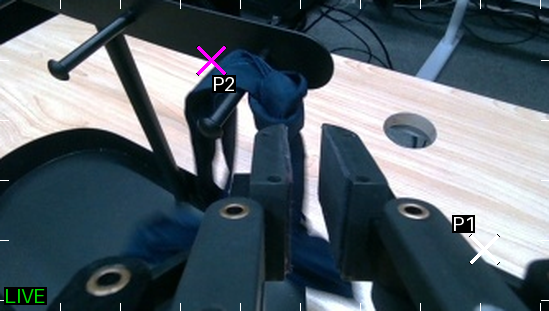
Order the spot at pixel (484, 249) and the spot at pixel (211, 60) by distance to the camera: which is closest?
the spot at pixel (211, 60)
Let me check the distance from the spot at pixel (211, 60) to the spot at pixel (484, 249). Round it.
24cm
